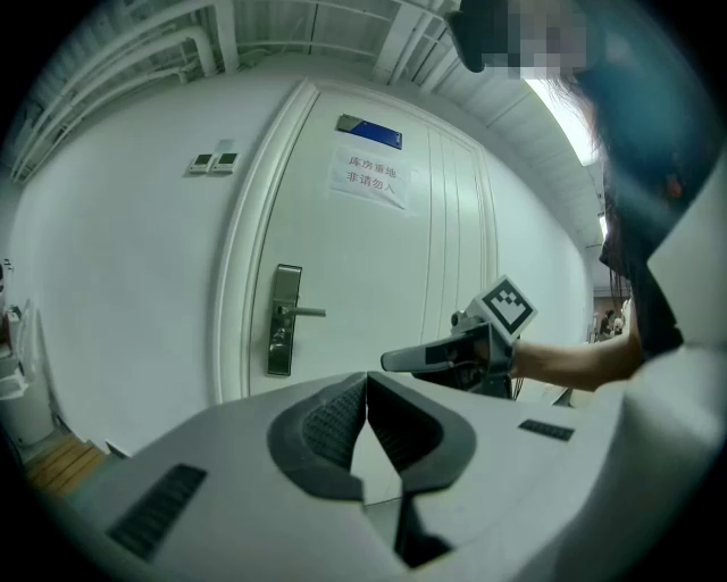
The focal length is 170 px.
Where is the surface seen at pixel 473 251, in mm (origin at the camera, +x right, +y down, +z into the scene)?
(498, -168, 699)

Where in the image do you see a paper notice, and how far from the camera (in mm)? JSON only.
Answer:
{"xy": [368, 180], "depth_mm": 567}

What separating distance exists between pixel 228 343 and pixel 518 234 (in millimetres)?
1506

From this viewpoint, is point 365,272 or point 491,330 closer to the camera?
point 491,330

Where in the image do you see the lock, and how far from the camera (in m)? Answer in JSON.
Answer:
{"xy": [283, 319], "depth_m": 0.459}

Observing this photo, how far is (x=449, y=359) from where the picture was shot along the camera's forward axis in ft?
0.56

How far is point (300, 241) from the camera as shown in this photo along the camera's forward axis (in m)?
0.49

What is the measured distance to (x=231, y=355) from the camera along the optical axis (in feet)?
1.33

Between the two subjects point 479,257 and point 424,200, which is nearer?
point 424,200

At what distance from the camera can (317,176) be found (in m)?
0.52

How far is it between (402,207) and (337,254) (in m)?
0.31

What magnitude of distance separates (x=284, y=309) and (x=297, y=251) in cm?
18.0

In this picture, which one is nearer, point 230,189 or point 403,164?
point 230,189

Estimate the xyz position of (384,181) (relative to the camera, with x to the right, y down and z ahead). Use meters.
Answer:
(0.077, -0.407, 0.586)

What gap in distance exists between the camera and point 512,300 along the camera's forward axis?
166mm

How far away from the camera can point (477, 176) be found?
765 millimetres

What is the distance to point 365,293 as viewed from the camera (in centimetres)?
54.5

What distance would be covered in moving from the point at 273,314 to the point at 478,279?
83.1 cm

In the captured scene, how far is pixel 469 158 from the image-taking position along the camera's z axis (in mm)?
769
